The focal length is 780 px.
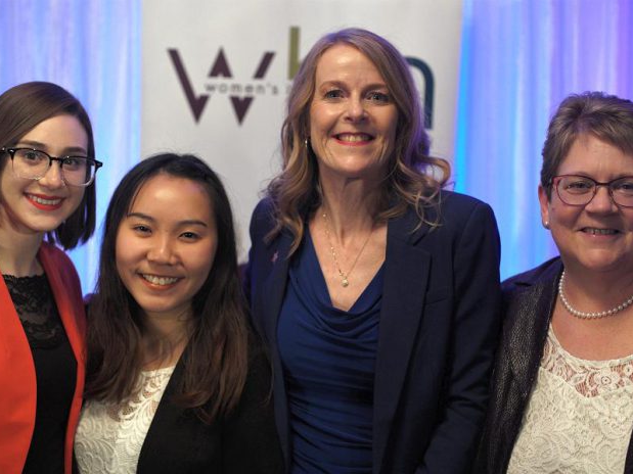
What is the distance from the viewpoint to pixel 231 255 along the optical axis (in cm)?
252

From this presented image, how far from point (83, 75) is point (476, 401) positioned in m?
3.15

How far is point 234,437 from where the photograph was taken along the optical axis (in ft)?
7.69

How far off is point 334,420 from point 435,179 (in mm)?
824

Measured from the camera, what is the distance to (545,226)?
235 cm

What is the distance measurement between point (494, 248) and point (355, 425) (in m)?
0.67

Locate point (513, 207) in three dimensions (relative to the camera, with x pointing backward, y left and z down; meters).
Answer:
(-4.18, -1.06, -0.16)

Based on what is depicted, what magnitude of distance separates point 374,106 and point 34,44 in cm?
278

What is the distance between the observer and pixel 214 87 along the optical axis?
12.6ft

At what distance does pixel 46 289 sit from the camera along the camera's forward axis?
2472 mm

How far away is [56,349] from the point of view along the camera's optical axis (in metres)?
2.36

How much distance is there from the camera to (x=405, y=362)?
7.39 feet

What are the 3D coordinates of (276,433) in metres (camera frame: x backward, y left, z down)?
(-2.39, 0.12, 0.60)

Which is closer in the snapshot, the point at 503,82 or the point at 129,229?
the point at 129,229

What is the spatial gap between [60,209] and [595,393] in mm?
1657

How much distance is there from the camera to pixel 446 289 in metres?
2.28

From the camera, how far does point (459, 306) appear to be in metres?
2.29

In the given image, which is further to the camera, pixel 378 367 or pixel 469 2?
pixel 469 2

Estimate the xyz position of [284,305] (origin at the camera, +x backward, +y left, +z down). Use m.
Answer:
(-2.48, 0.10, 0.22)

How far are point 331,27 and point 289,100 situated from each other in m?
1.35
